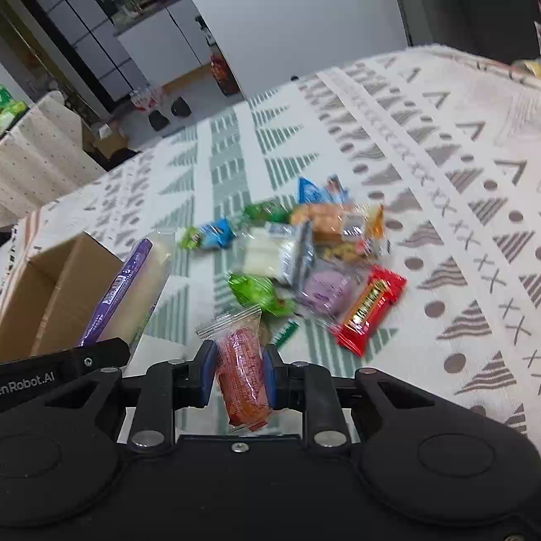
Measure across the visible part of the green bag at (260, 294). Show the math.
Actual size ≈ 5.9 cm
Endpoints: (226, 282), (294, 306)
Size in pixels = √((294 - 226)² + (306 - 282)²) = 72 px
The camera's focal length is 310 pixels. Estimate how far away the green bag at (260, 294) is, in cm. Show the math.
Depth = focal length · actual size / size in pixels = 310 · 5.9 / 72 = 25.4 cm
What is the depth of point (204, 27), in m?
1.241
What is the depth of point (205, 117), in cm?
162.8
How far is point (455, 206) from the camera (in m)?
0.233
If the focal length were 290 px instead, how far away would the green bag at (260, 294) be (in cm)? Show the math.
Depth = focal length · actual size / size in pixels = 290 · 5.9 / 72 = 23.8 cm
